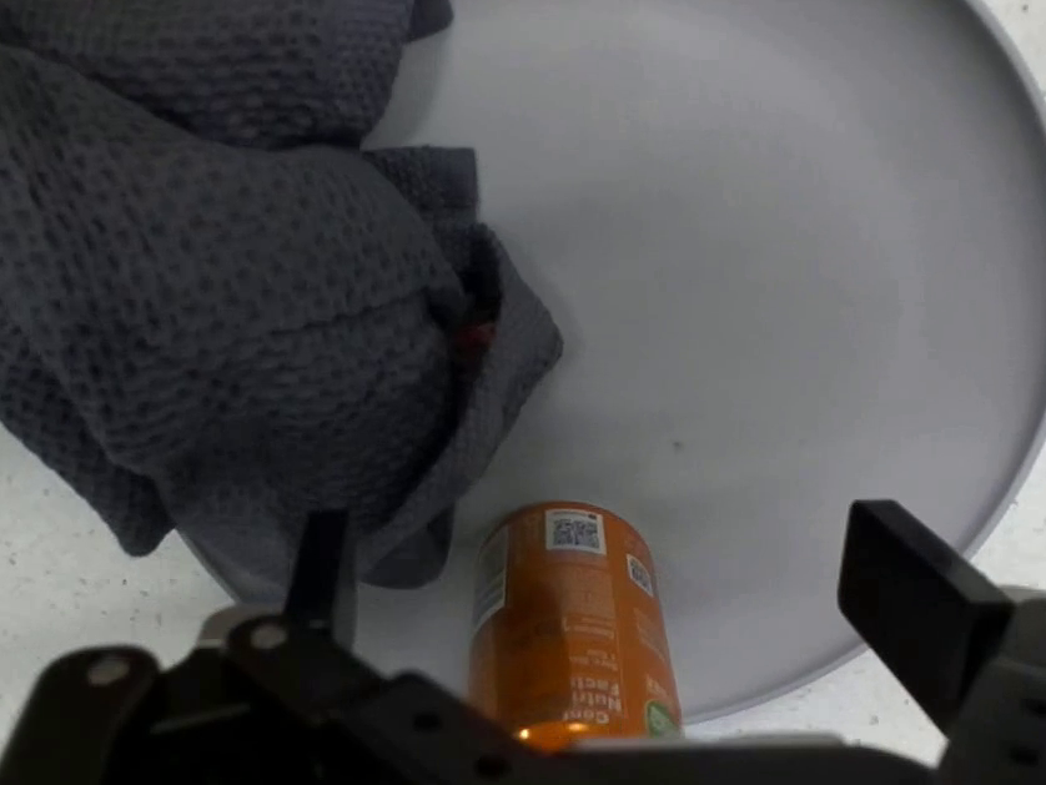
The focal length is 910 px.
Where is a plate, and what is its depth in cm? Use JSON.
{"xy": [808, 275], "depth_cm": 25.3}
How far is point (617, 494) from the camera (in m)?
0.29
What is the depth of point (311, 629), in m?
0.12
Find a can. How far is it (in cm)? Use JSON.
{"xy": [573, 612], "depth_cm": 24.3}
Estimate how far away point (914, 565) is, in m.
0.14
